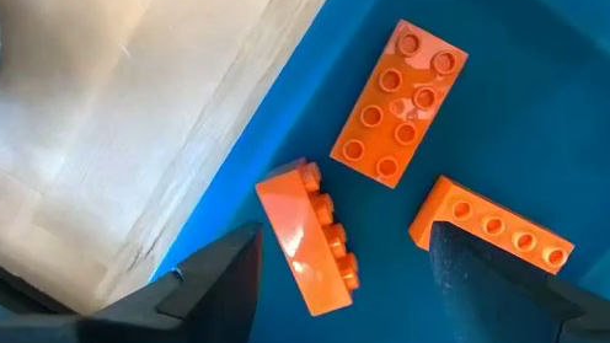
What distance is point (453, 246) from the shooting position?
90 mm

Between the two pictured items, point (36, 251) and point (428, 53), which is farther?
point (36, 251)

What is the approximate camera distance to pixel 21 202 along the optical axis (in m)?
0.211

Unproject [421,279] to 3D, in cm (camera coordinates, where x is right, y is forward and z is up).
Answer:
(6.0, 20.3, -5.6)

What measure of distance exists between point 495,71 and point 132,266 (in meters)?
0.206

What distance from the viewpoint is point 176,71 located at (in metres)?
0.190

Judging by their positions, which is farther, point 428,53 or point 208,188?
point 208,188

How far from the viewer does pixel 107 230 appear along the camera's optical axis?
0.693 ft

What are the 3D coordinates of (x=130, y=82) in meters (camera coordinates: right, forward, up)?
(-0.083, 0.193, 0.042)

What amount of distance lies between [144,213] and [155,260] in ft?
0.086

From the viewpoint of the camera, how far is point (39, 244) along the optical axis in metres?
0.216

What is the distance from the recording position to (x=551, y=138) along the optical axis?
0.600ft

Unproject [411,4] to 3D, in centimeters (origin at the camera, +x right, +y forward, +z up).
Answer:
(4.7, 17.5, 7.4)

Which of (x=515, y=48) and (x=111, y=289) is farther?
(x=111, y=289)

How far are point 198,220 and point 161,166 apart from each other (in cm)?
3.3

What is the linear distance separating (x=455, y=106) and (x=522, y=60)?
35 millimetres

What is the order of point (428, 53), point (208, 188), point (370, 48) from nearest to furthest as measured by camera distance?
point (428, 53) < point (370, 48) < point (208, 188)

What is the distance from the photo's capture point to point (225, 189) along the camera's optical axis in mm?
201

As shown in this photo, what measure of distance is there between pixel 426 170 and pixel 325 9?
0.088 meters

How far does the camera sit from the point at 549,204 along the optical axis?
18.9 cm

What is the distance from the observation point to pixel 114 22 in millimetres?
187

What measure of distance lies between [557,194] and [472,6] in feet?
0.322

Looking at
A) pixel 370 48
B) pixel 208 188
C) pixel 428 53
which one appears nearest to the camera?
pixel 428 53
